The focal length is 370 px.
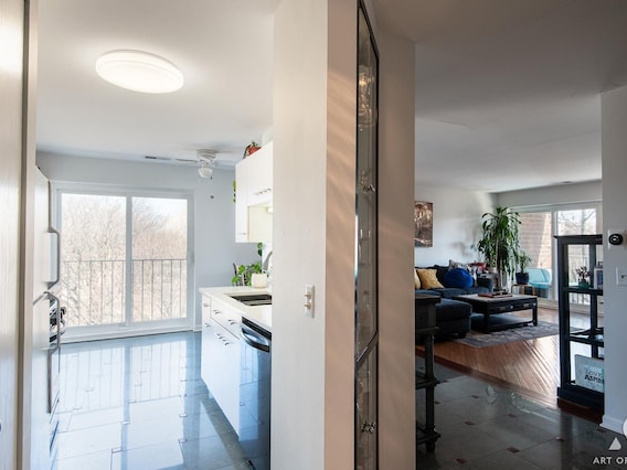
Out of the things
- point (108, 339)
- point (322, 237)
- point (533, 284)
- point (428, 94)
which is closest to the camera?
point (322, 237)

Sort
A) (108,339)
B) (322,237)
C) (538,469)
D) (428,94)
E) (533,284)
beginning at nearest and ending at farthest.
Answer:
1. (322,237)
2. (538,469)
3. (428,94)
4. (108,339)
5. (533,284)

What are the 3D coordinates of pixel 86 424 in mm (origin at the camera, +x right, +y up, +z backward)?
(-1667, -1391, -2773)

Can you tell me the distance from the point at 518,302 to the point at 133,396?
17.9ft

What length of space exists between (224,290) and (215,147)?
1.99 meters

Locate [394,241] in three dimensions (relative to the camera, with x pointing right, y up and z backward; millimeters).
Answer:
(420, -31, -1922)

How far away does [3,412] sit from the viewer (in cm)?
101

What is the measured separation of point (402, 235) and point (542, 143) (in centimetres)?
338

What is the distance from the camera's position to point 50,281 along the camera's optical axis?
2.21 m

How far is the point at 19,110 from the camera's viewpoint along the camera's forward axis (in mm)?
1134

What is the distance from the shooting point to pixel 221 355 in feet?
9.12

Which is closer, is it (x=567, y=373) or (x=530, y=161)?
(x=567, y=373)

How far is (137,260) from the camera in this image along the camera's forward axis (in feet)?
17.8

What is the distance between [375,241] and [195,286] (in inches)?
175

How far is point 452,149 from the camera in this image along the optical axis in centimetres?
461

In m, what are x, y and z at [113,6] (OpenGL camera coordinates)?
(-0.98, 1.12, -1.84)

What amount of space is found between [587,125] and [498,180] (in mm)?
3391

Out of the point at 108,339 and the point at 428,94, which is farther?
the point at 108,339

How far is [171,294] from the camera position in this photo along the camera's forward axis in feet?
18.5

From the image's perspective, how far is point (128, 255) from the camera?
535 cm

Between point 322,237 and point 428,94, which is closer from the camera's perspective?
point 322,237

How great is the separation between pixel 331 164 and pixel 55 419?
108 inches

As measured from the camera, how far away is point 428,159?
5183 mm
